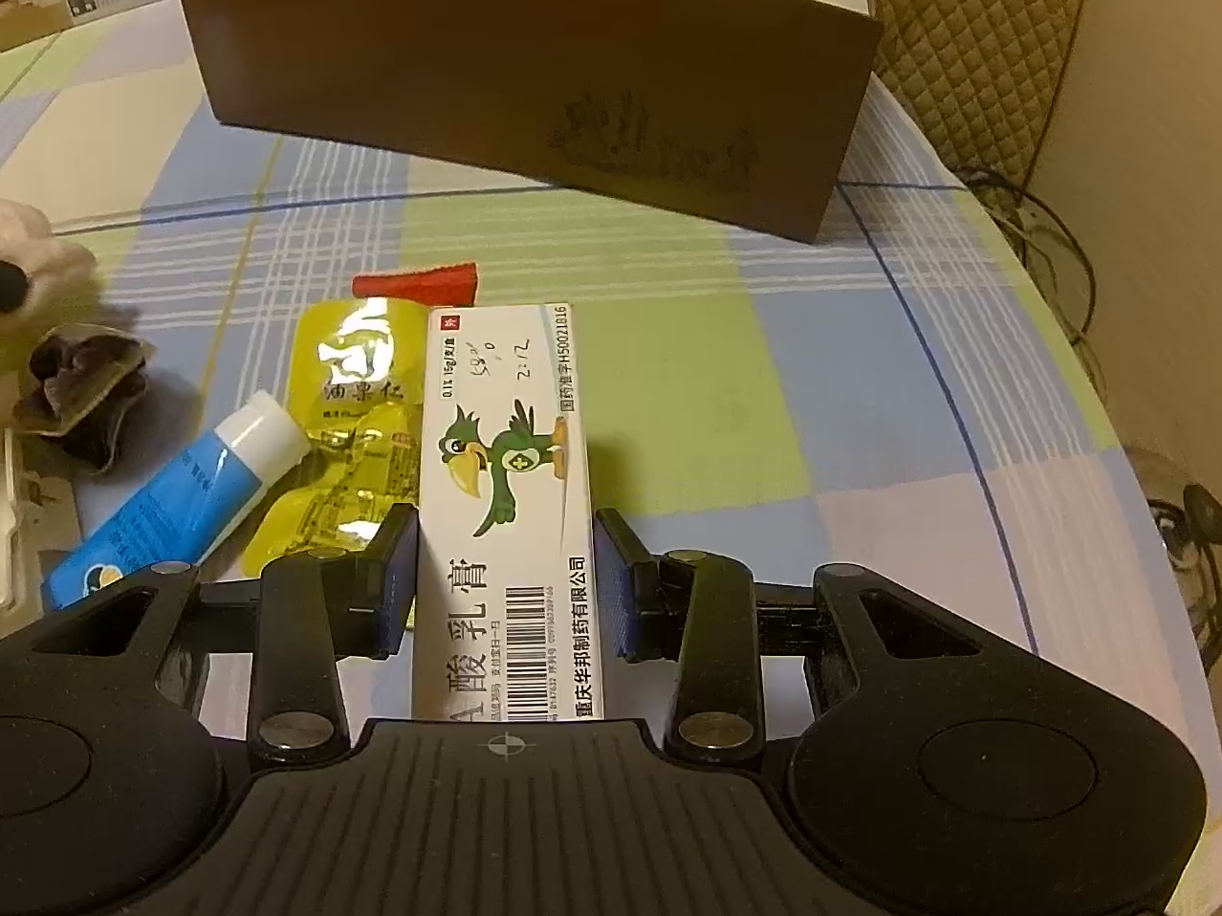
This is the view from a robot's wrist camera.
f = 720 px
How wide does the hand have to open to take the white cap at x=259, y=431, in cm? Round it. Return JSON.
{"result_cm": 3}

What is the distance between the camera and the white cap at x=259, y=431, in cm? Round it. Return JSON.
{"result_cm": 22}

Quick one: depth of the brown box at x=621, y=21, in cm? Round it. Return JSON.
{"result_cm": 26}

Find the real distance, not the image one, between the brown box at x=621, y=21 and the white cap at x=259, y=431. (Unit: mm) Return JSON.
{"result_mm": 202}

